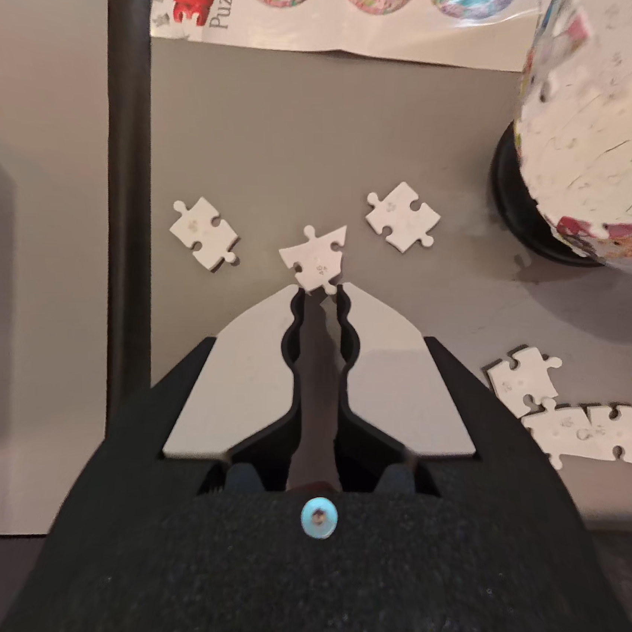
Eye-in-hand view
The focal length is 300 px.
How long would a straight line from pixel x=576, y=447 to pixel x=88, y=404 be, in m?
About 0.245 metres
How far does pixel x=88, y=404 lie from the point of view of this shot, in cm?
About 16.0 centimetres
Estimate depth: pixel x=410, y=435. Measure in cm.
About 6.6 centimetres
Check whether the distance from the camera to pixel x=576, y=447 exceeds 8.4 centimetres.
Yep
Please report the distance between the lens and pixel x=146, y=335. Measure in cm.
About 15.9 centimetres
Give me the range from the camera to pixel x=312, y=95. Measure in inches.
About 6.2 inches
